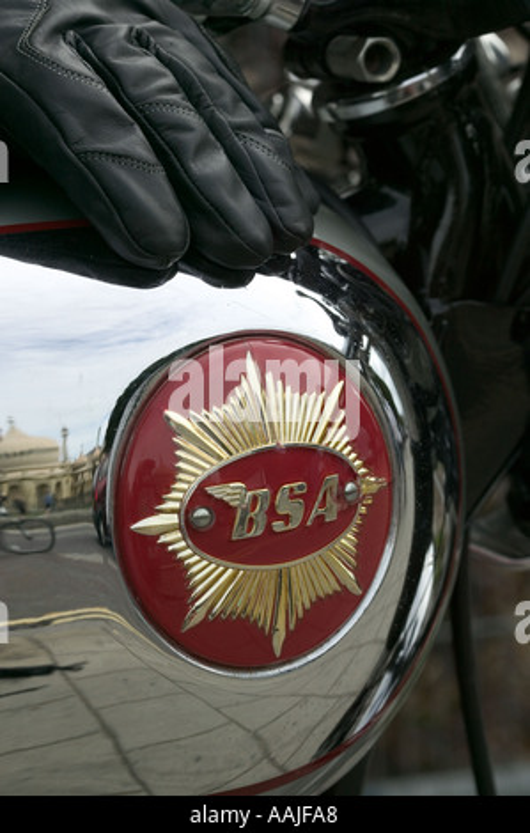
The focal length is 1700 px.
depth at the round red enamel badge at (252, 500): 0.631 metres
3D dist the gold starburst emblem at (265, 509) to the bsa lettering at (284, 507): 0.008 metres
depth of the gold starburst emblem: 0.633 metres
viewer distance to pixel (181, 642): 0.633 metres
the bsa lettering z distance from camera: 0.637 metres
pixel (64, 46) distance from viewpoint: 0.608 metres
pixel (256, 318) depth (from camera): 0.643 metres
